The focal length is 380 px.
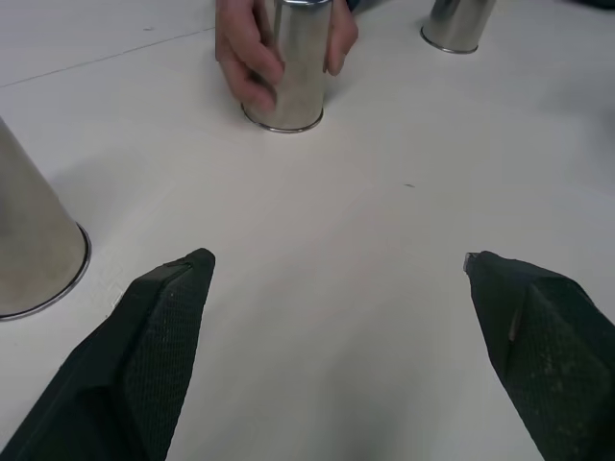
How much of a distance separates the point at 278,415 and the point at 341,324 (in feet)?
0.166

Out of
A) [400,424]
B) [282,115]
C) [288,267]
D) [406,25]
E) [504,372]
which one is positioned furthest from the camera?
[406,25]

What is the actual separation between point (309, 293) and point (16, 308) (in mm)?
132

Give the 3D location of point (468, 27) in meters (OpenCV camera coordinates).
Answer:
(0.153, -0.195, 0.356)

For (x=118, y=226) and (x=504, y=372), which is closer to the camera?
(x=504, y=372)

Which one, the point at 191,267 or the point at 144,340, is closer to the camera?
the point at 144,340

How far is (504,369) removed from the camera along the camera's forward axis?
81mm

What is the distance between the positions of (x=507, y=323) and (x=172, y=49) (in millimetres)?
322

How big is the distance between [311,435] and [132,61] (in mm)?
290

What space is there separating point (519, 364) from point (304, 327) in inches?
4.47

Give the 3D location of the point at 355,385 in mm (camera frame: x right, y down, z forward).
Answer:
(21, 67, 164)

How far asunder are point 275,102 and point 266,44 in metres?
0.035

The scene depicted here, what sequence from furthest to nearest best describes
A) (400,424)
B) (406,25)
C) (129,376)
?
(406,25), (400,424), (129,376)

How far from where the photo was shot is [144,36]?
313 mm

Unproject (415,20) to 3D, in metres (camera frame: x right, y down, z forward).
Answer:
(0.117, -0.230, 0.407)

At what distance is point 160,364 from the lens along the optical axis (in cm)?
6.9

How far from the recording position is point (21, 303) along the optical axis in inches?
6.48

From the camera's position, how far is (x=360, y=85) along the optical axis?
1.023ft

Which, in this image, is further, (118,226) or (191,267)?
(118,226)

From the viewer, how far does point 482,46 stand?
39.3cm

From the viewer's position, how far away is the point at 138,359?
6.1cm

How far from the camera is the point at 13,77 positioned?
260 mm

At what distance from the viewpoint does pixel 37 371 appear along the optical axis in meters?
0.155
